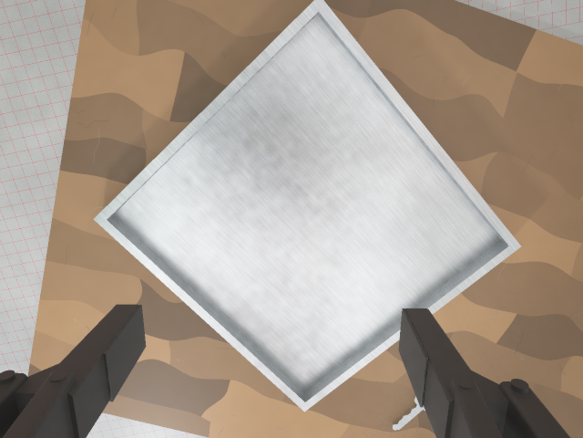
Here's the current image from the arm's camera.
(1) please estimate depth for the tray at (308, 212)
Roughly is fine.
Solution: Its depth is about 313 mm.
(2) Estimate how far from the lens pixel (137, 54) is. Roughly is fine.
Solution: Estimated at 284 mm.
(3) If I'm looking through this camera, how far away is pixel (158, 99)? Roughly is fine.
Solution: Roughly 292 mm from the viewpoint.
